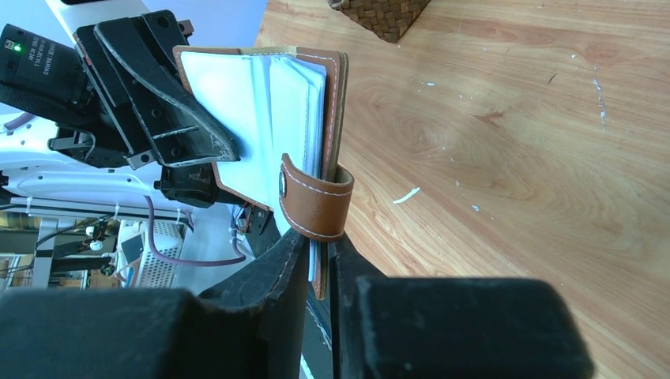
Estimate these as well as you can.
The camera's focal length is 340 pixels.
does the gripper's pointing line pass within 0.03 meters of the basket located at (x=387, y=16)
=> No
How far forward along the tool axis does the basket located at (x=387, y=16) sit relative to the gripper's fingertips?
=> 258 millimeters
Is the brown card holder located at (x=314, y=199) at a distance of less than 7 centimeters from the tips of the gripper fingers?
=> Yes
